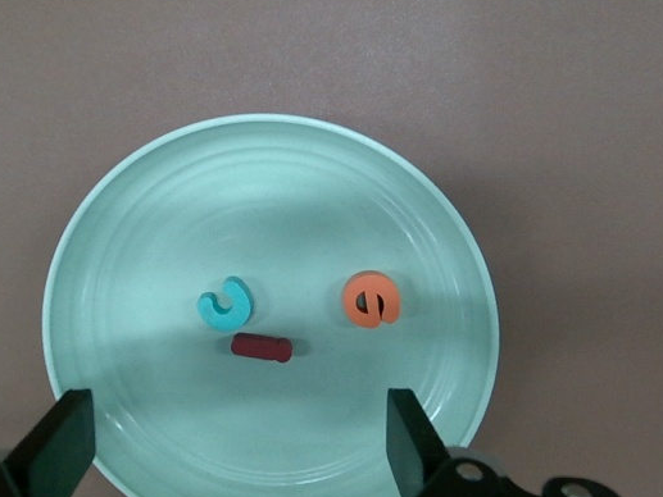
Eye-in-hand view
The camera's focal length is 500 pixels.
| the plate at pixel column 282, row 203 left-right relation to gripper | right |
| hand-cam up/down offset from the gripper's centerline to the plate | up: 61 mm |
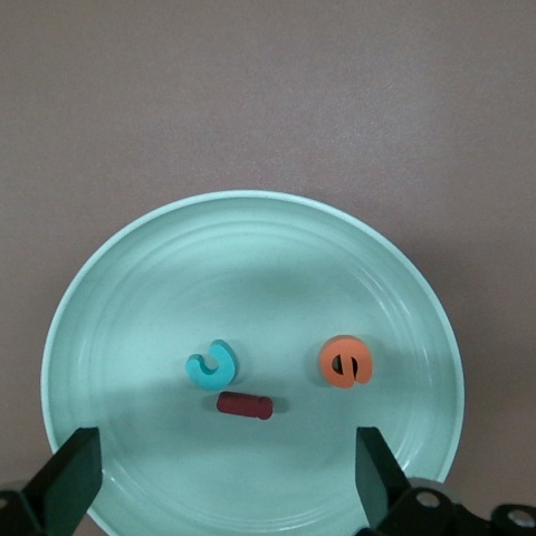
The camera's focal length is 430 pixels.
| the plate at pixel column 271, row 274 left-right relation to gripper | right |
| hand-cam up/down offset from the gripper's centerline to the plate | up: 57 mm |
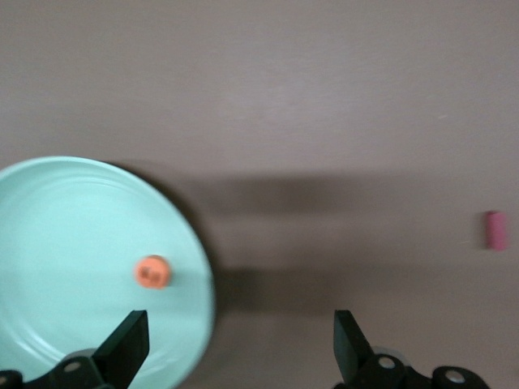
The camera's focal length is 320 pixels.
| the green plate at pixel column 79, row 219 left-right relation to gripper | left |
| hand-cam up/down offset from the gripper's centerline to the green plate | up: 39 mm |
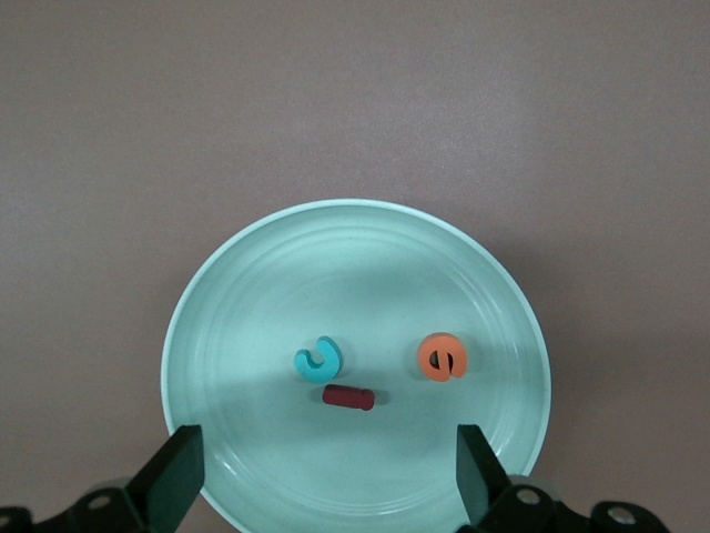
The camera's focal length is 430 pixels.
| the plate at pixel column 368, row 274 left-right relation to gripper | right |
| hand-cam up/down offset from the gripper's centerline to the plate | up: 54 mm |
